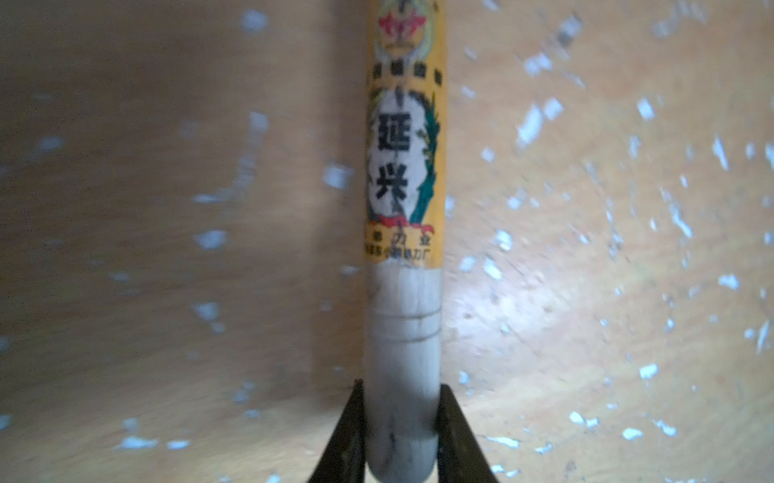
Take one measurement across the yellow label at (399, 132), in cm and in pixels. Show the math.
Physical span ≈ 2.2 cm
Edge pixels: (367, 132), (445, 134)
Apparent span = √((445 - 367)² + (134 - 132)²) = 78 px
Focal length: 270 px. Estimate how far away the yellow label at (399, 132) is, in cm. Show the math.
Distance from the camera = focal length × physical span / apparent span = 270 × 2.2 / 78 = 7.6 cm
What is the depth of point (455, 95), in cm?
9.7
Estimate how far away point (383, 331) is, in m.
0.076
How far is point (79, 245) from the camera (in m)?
0.094
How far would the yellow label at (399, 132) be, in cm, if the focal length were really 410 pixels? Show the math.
Distance from the camera = focal length × physical span / apparent span = 410 × 2.2 / 78 = 11.6 cm
